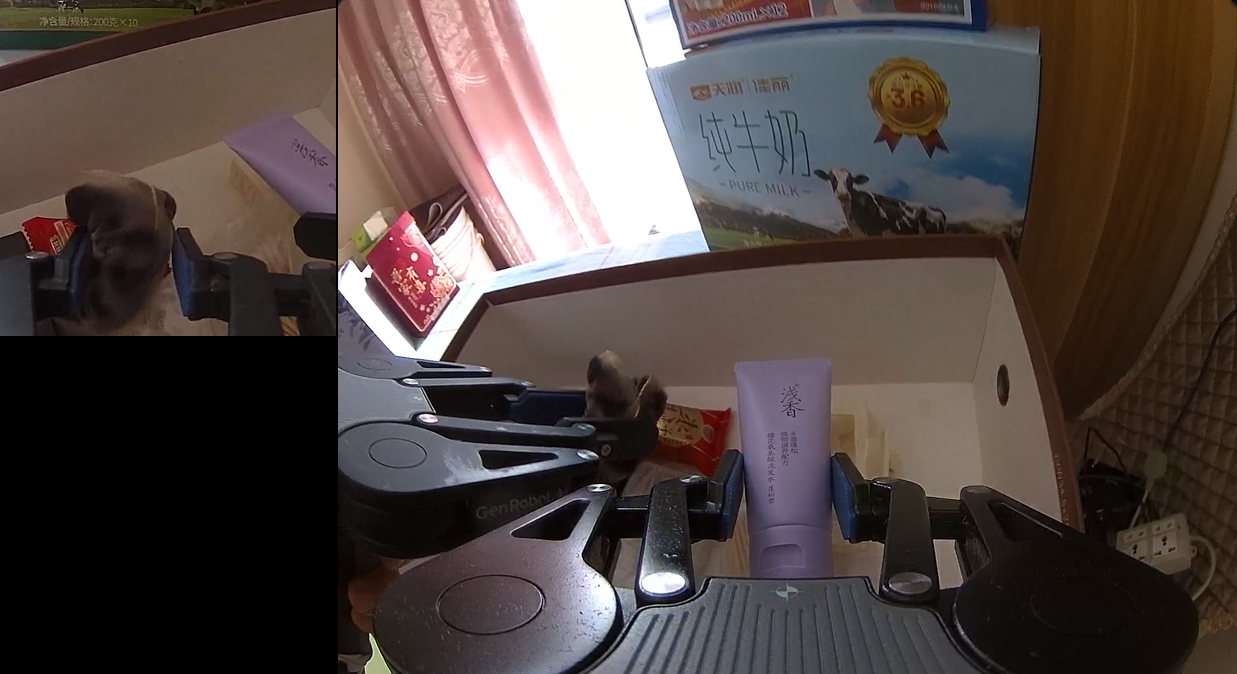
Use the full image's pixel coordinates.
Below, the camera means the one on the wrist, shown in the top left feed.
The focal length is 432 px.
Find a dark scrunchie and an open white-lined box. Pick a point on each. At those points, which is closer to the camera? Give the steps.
Dark scrunchie: pixel (121, 233), depth ≈ 13.9 cm
Open white-lined box: pixel (40, 134), depth ≈ 20.5 cm
Depths: 13.9 < 20.5
Answer: dark scrunchie
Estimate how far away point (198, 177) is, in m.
0.28
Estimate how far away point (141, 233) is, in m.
0.14
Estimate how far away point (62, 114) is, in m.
0.20
